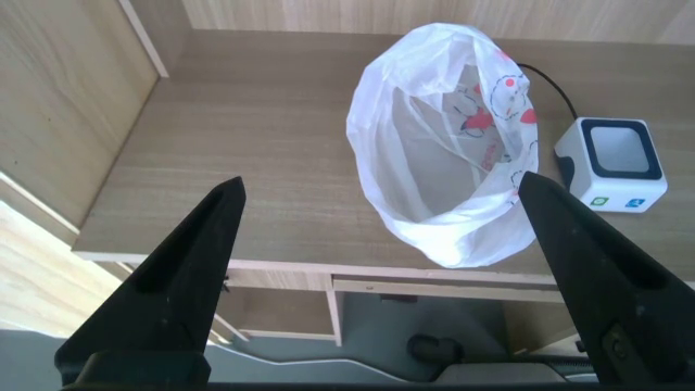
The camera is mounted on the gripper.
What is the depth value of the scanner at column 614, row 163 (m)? 0.445 meters
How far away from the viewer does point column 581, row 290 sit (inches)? 3.7 inches
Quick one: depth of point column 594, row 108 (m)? 0.578 meters
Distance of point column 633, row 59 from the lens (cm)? 64.6 centimeters
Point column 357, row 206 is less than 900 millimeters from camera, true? yes
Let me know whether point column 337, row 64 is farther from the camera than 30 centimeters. yes
